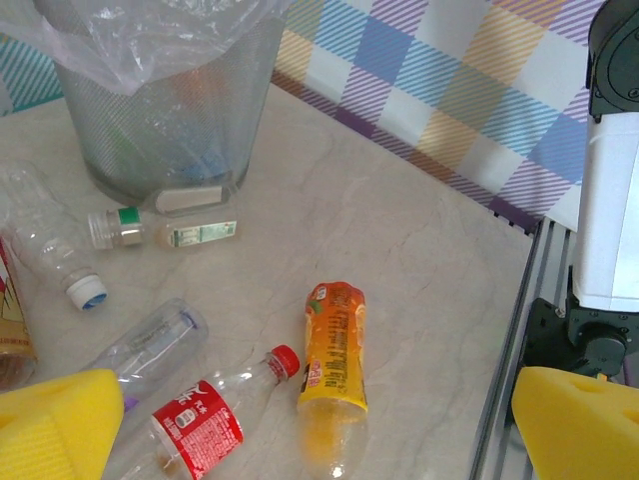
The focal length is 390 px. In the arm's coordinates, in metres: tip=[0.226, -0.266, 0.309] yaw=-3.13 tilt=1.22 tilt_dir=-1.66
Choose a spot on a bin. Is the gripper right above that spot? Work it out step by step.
Bin: at (170, 121)
Spot straight below the gripper: below the picture
Gap right in the picture ≈ -0.111 m
Gap up in the picture ≈ 0.319 m
Picture right, in the arm's axes = (cos(yaw), sin(yaw)) = (cos(-3.13), sin(-3.13)) = (-1.000, -0.012)
Picture up, in the arm's axes = (-sin(yaw), cos(yaw)) = (0.012, -1.000)
Move = gap right × picture right + gap up × picture up = -0.111 × (-1.000, -0.012) + 0.319 × (0.012, -1.000) = (0.115, -0.318) m
Target = tip + move = (0.226, -0.266) + (0.115, -0.318) = (0.341, -0.584) m
Distance to move = √(0.115² + (-0.318)²) = 0.338 m
Lined up (within 0.02 m)? 0.338 ≥ 0.02, so no
